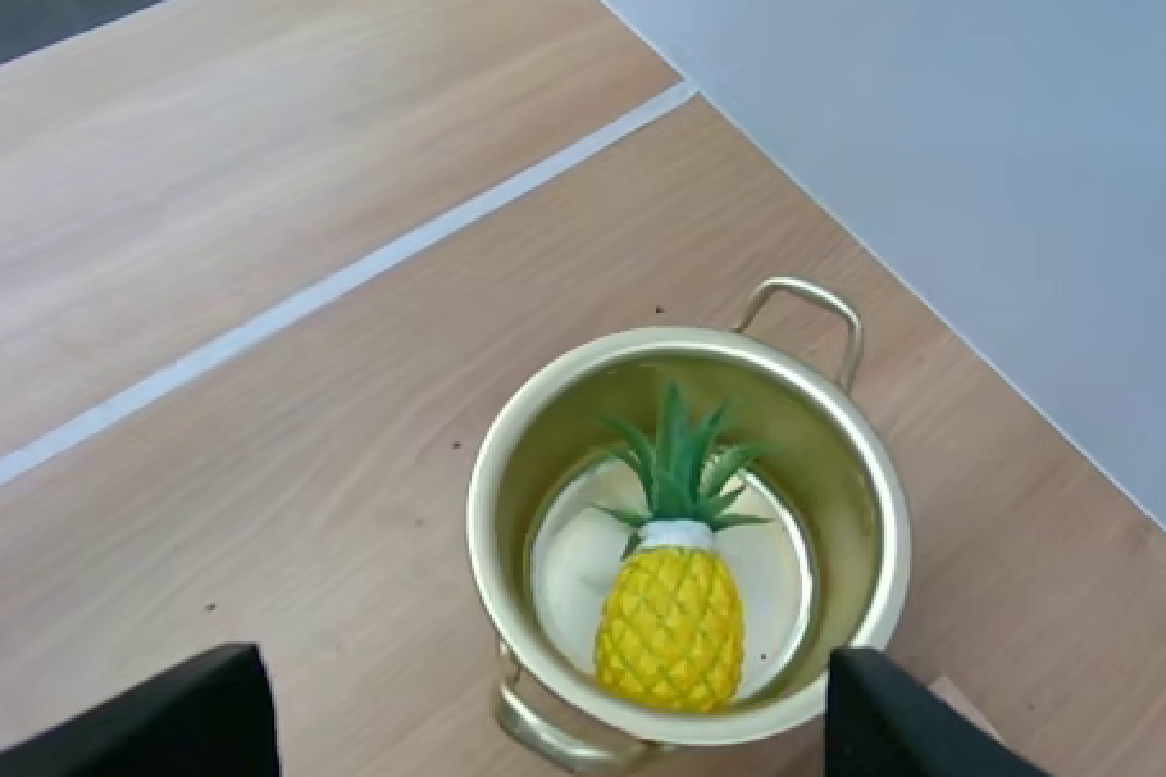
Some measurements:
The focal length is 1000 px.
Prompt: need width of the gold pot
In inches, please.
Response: 6.4

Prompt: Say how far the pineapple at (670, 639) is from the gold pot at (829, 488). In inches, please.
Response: 3.8

